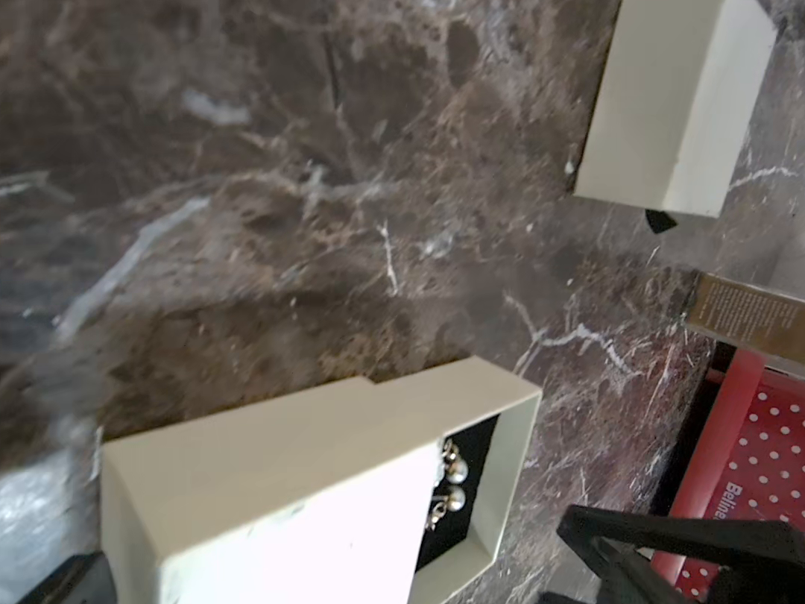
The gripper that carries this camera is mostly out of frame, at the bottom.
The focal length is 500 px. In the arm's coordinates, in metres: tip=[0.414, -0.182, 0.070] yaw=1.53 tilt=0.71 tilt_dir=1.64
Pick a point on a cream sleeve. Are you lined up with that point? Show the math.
Cream sleeve: at (262, 587)
Going straight down, the gripper lands at: (299, 524)
Offset right in the picture ~ -0.010 m
Offset up in the picture ~ -0.011 m
Picture right, in the arm's axes = (cos(yaw), sin(yaw)) = (cos(1.53), sin(1.53)) = (0.041, 0.999)
Picture up, in the arm's axes = (-sin(yaw), cos(yaw)) = (-0.999, 0.041)
Move = offset right * picture right + offset up * picture up = -0.010 * (0.041, 0.999) + (-0.011) * (-0.999, 0.041) = (0.011, -0.010) m
Target = tip + move = (0.414, -0.182) + (0.011, -0.010) = (0.425, -0.192) m
Length of the move = sqrt(0.011**2 + (-0.010)**2) = 0.015 m
Lined up (within 0.02 m)? 0.015 < 0.02, so yes
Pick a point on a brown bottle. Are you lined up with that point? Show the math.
Brown bottle: at (780, 328)
Going straight down, the gripper lands at: (299, 524)
Offset right in the picture ~ 0.377 m
Offset up in the picture ~ -0.068 m, ignoring height (the point only appears above the landing spot because of the viewpoint)
Picture right, in the arm's axes = (cos(yaw), sin(yaw)) = (cos(1.53), sin(1.53)) = (0.041, 0.999)
Picture up, in the arm's axes = (-sin(yaw), cos(yaw)) = (-0.999, 0.041)
Move = offset right * picture right + offset up * picture up = 0.377 * (0.041, 0.999) + (-0.068) * (-0.999, 0.041) = (0.083, 0.374) m
Target = tip + move = (0.414, -0.182) + (0.083, 0.374) = (0.497, 0.192) m
Length of the move = sqrt(0.083**2 + 0.374**2) = 0.383 m
Lined up (within 0.02 m)? 0.383 >= 0.02, so no
